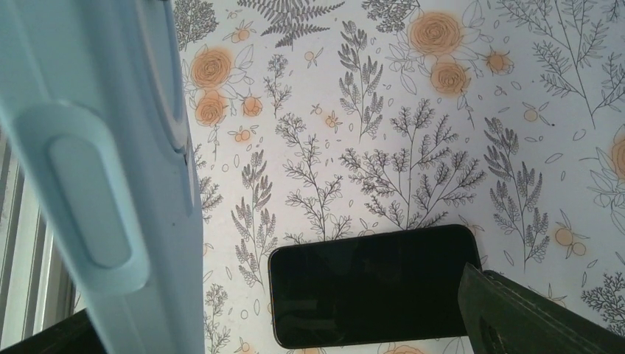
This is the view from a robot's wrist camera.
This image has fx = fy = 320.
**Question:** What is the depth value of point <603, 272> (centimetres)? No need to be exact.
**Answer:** Approx. 20 centimetres.

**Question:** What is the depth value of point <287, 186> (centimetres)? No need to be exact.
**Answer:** Approx. 25 centimetres.

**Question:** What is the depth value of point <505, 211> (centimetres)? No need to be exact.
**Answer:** Approx. 22 centimetres.

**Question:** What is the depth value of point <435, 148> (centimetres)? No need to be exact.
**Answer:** Approx. 24 centimetres.

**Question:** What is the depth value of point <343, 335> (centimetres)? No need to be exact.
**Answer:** Approx. 22 centimetres.

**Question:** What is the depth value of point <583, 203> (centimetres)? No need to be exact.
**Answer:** Approx. 21 centimetres.

